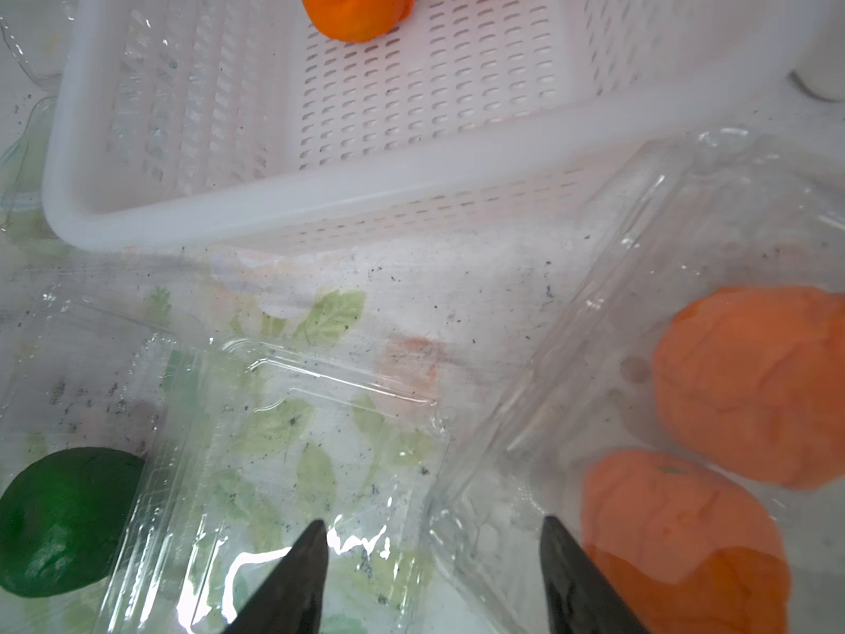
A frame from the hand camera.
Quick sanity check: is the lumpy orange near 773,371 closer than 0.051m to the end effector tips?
No
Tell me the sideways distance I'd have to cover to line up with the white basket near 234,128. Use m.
Something like 0.122m left.
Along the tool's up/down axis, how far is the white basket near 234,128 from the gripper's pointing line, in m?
Should be 0.094m up.
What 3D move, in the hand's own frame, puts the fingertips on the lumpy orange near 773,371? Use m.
Shift 0.102m right, 0.030m up and 0.028m forward.
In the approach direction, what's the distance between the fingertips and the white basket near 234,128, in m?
I'd say 0.182m.
